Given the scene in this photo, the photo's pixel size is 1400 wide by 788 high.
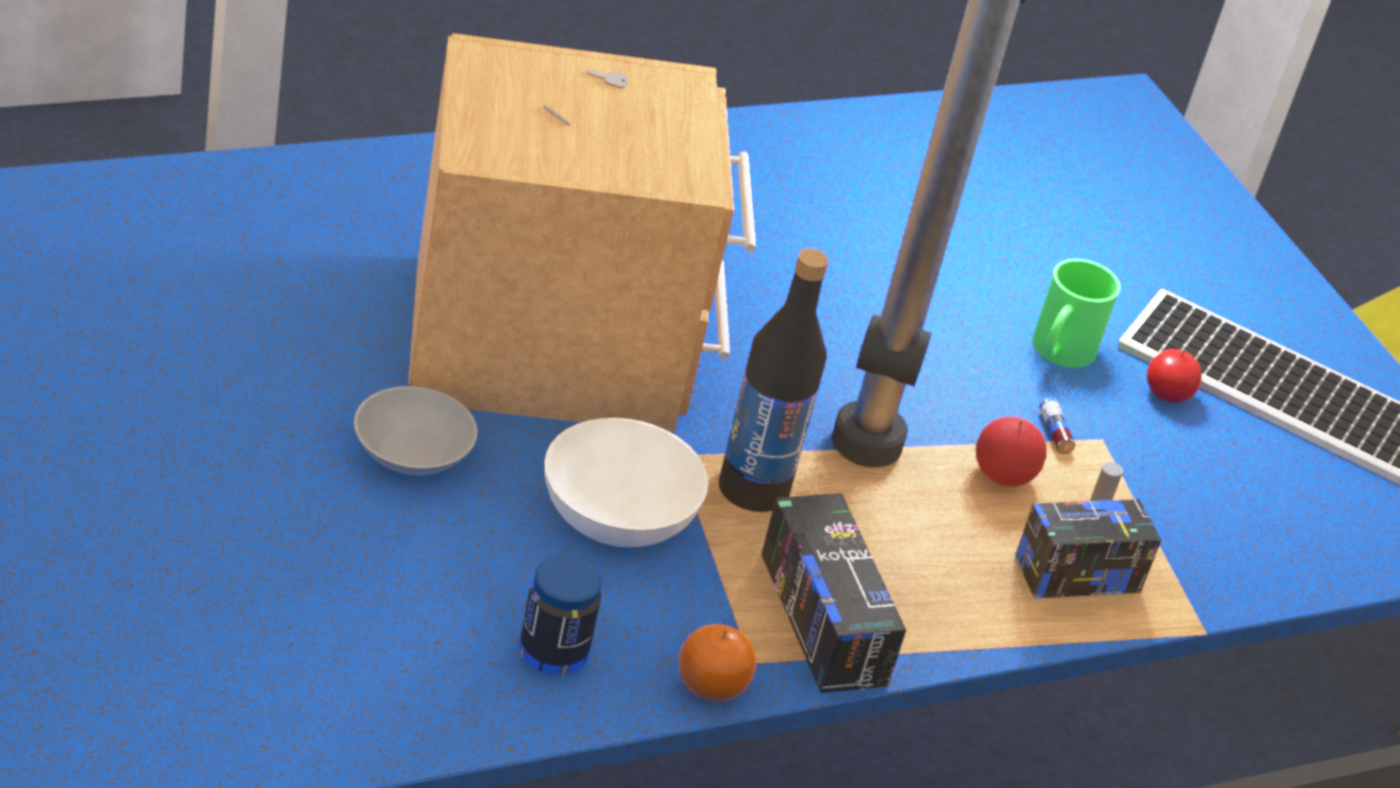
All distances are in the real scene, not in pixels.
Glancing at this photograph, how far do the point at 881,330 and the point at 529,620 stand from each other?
1.667 ft

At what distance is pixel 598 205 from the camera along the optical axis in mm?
2558

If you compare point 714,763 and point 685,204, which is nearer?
point 685,204

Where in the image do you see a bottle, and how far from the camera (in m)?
(777,395), 2.579 m

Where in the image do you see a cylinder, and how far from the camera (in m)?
(1107, 482), 2.753 m

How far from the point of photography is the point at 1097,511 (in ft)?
8.710

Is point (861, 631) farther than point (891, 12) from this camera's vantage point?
No

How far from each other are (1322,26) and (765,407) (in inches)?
124.38

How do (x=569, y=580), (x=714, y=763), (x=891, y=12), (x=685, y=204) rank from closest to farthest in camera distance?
1. (x=569, y=580)
2. (x=685, y=204)
3. (x=714, y=763)
4. (x=891, y=12)

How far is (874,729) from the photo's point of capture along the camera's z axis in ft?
11.919

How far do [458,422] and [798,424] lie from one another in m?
0.350

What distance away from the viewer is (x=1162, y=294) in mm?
3079

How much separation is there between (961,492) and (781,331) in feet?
1.080

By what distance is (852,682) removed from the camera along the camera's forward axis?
8.191ft

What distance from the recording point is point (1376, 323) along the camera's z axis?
3793mm

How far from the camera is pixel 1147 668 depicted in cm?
382.6

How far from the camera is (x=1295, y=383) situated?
2986 mm

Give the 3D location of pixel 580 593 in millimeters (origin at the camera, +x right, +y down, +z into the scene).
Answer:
(-110, 183, 2395)

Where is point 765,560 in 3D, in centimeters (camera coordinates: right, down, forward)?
(6.6, 16.7, 261.7)
